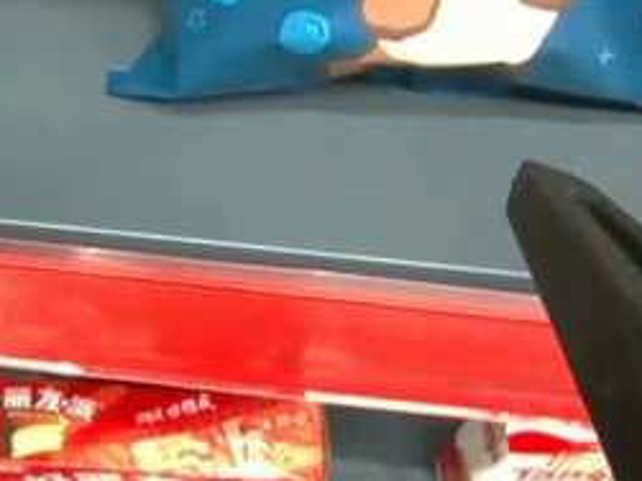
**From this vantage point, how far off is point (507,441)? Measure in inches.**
21.5

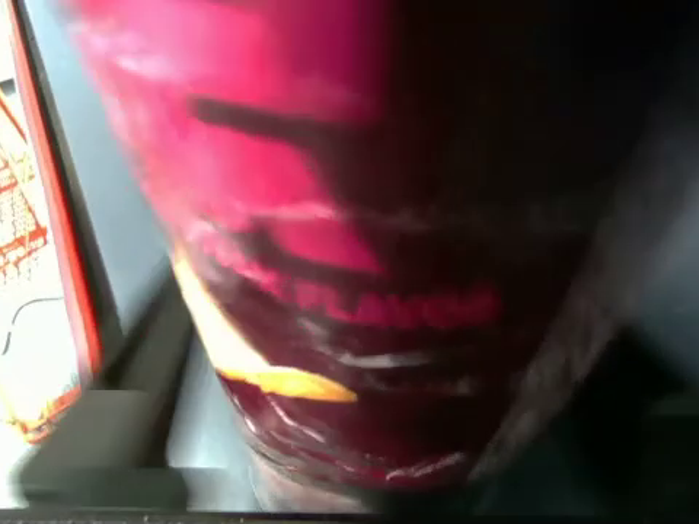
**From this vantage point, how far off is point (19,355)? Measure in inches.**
49.5

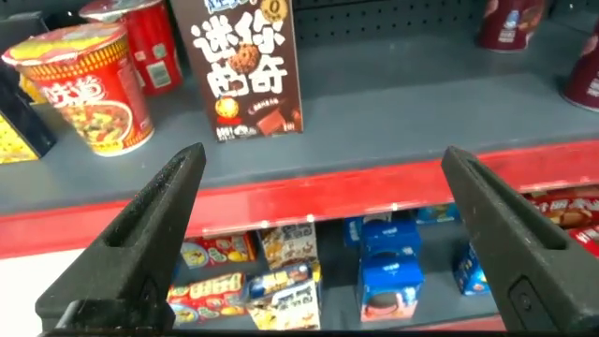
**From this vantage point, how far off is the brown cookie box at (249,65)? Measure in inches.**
10.3

